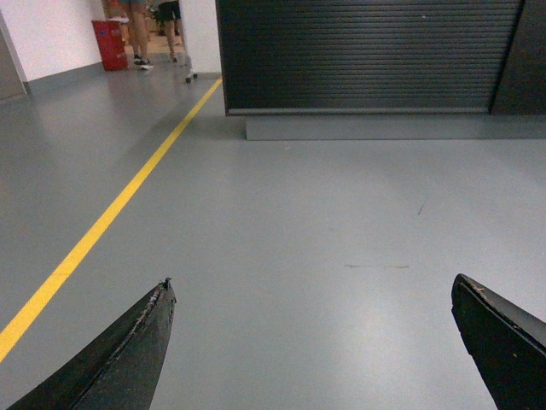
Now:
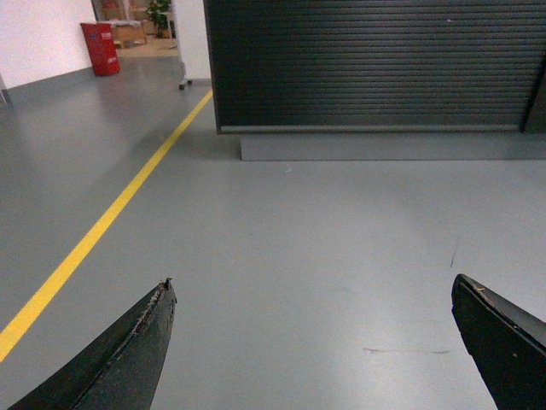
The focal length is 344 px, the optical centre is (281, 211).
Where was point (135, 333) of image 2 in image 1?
on the gripper
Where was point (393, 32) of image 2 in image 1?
[379, 27]
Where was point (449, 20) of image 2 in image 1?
[424, 17]
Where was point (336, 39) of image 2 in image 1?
[330, 32]
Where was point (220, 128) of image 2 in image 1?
[228, 111]
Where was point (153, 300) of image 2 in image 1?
on the gripper
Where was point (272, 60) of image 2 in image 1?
[275, 50]
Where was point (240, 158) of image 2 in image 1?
[245, 138]
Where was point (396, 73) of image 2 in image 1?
[381, 61]
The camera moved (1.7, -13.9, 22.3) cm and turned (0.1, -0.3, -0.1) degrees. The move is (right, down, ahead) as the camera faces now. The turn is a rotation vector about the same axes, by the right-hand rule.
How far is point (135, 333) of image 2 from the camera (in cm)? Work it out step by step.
Match in image 1: it moves with the camera, so can't triangulate
Estimated depth ~ 7.7 cm
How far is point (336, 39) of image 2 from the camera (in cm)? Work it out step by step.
Match in image 1: (330, 32)
Lens distortion: small
With the camera's turn undone = (330, 32) rotated by (-0.1, 0.3, 0.1) degrees = (332, 33)
Shift in y = 33 - 39 = -6 px, too small to triangulate
Estimated depth ~ 134.1 cm
